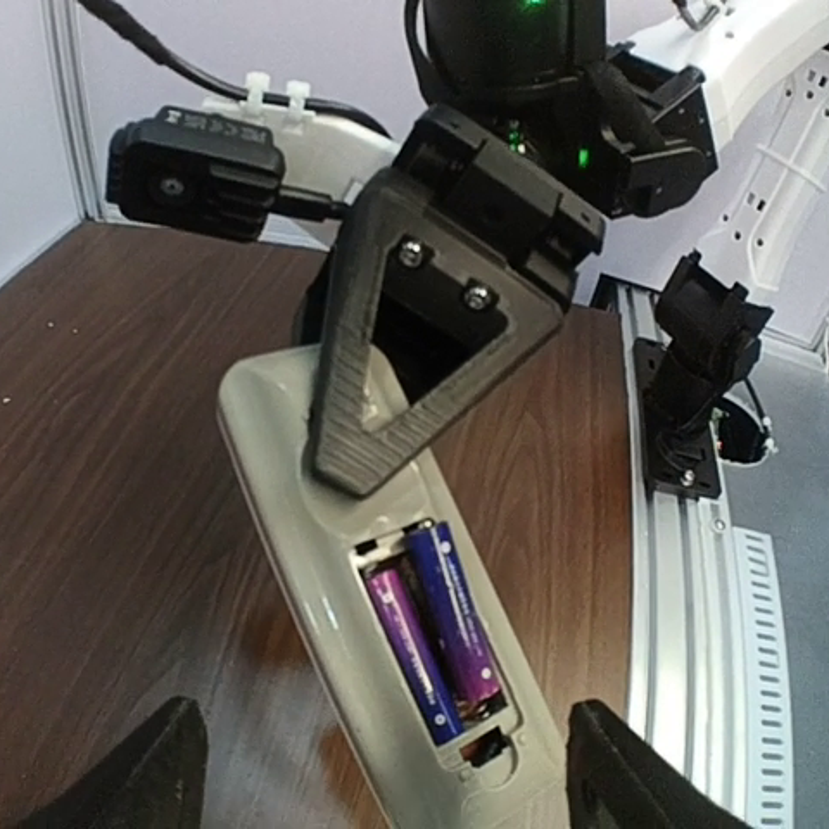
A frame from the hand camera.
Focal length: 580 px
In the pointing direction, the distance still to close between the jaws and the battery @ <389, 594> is 0.04 metres.
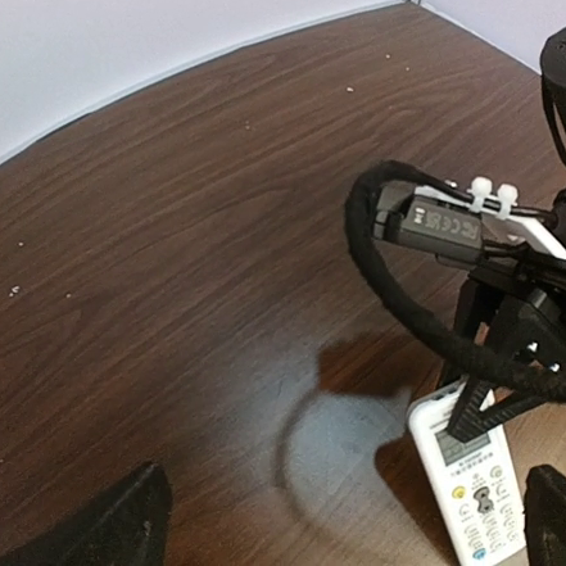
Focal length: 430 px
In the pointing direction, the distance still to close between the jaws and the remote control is 0.09 metres.
